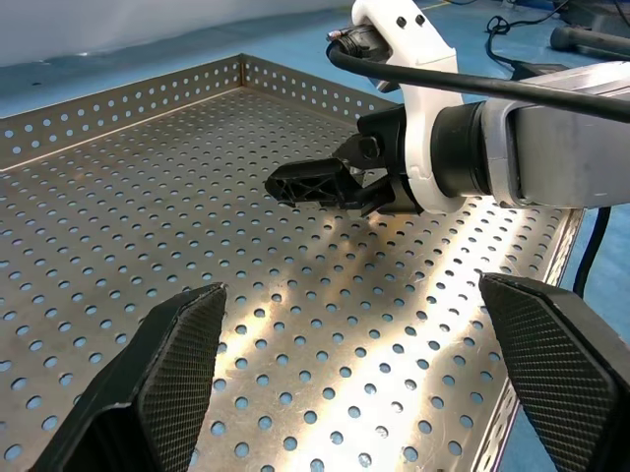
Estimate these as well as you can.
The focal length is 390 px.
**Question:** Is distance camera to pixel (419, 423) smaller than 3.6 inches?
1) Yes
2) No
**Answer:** 2) No

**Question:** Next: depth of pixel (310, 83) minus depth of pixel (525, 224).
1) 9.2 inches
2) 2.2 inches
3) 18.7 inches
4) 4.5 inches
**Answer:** 4) 4.5 inches

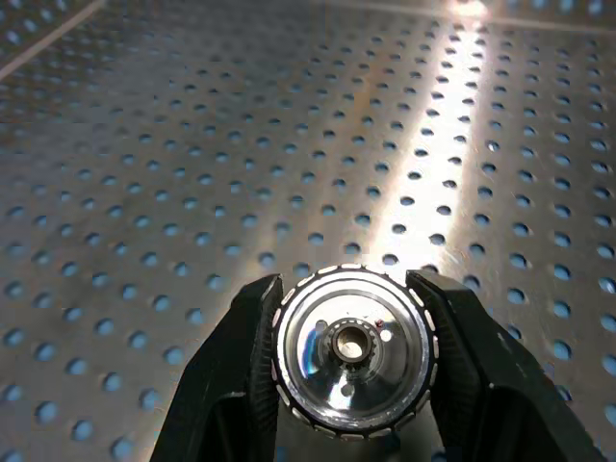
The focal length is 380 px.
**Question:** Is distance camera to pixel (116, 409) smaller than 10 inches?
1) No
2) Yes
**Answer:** 2) Yes

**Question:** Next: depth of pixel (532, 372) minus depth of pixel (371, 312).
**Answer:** -0.9 inches

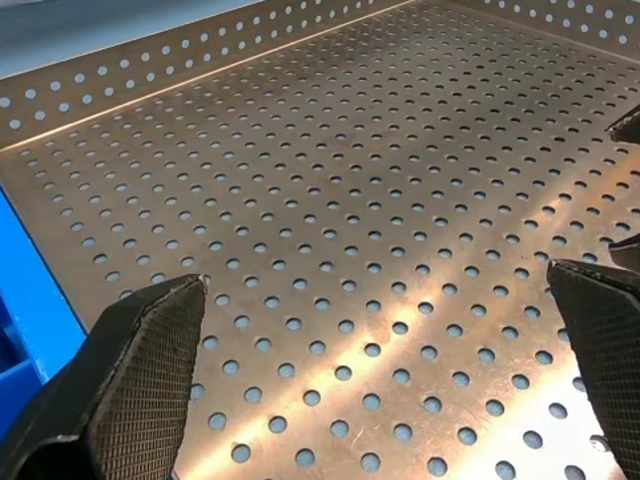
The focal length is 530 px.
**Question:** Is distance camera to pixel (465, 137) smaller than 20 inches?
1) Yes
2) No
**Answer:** 1) Yes

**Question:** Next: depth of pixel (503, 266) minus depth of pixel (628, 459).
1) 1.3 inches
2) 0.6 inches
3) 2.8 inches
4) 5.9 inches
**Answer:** 4) 5.9 inches

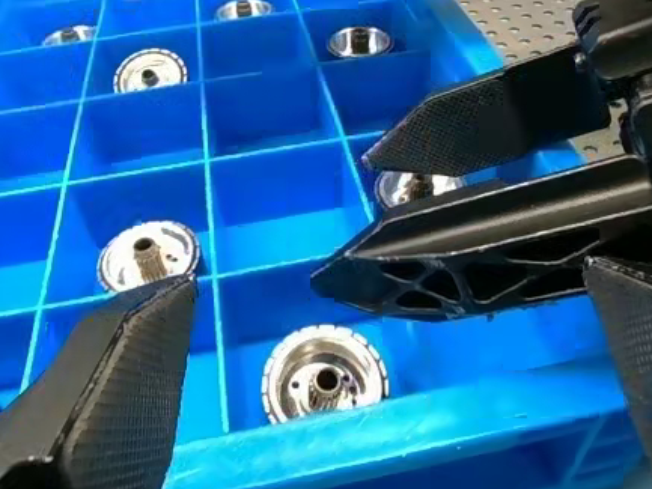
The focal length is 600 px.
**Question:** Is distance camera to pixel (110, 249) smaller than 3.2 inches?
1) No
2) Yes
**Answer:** 1) No

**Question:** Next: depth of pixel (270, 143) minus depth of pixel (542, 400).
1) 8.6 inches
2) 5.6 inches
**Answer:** 2) 5.6 inches

